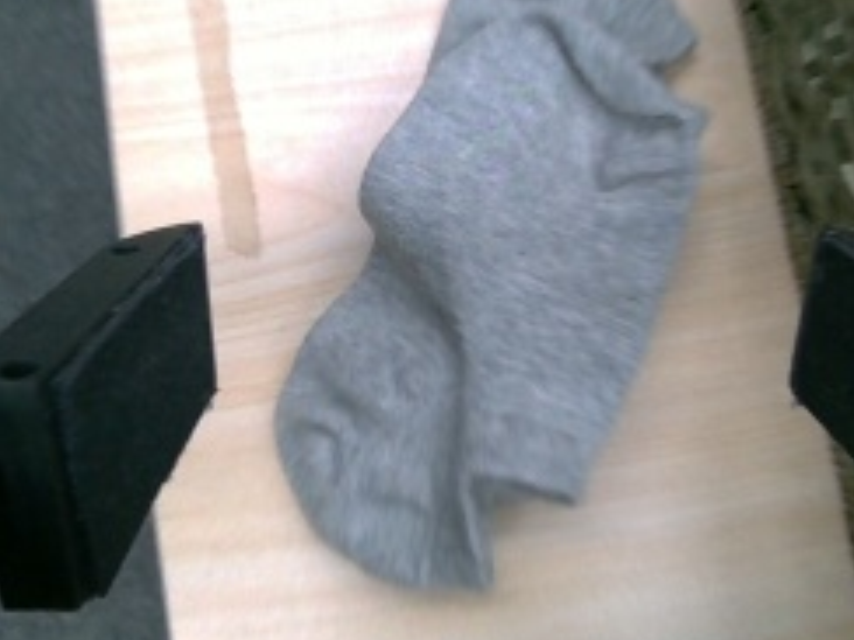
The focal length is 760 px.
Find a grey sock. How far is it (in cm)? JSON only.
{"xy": [467, 361], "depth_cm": 19.9}
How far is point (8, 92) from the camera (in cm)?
85.9
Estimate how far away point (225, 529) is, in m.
0.193
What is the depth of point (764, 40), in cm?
20.6
